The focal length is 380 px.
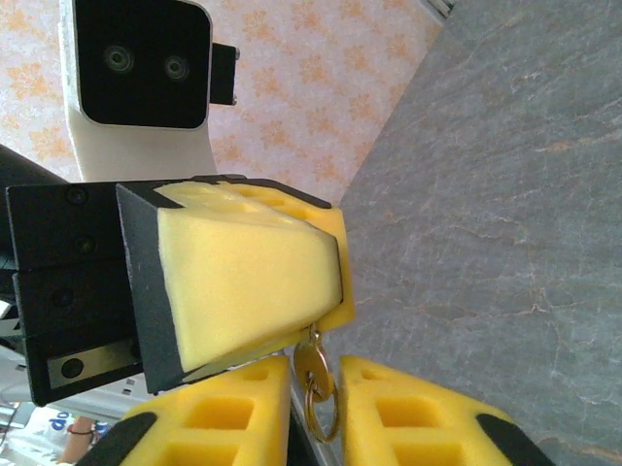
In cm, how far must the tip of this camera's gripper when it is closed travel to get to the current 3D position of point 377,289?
40.8

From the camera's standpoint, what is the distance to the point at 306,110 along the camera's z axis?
28.93 inches

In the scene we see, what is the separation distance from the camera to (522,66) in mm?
460

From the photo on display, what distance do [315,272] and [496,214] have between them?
364 mm

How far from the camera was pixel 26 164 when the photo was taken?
0.173m

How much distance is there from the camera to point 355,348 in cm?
47.3

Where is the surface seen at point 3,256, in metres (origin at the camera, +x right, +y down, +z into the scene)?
(-0.134, 0.012, 0.162)

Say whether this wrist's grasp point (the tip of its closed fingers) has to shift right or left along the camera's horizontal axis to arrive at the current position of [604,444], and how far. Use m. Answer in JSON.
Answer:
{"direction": "right", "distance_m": 0.176}

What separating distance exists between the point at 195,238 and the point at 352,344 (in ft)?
1.431

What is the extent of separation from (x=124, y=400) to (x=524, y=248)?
1.416 feet

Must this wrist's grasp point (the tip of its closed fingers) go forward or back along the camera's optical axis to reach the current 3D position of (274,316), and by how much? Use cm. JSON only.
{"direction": "back", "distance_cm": 1.9}

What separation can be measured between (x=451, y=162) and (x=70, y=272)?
460 millimetres

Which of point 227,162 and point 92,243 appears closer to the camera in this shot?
point 92,243

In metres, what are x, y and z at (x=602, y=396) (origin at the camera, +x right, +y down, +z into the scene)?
(0.185, 0.107, 0.242)

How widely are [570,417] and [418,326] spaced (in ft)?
0.538

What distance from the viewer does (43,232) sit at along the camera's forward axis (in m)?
0.109

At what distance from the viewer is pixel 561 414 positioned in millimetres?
256

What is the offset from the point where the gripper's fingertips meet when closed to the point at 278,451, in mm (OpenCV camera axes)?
(-7, 6, -23)

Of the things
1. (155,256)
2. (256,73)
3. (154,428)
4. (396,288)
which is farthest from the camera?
(256,73)

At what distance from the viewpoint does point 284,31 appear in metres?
0.689

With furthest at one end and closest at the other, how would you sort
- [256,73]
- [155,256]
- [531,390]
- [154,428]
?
1. [256,73]
2. [531,390]
3. [155,256]
4. [154,428]

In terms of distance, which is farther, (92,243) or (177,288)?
(92,243)

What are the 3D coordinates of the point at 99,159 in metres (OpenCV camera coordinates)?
(-0.078, -0.026, 0.137)

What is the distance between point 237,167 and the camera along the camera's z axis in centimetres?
71.7

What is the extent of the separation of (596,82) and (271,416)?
0.440 m

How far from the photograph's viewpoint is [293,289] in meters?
0.074

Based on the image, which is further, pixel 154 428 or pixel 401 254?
pixel 401 254
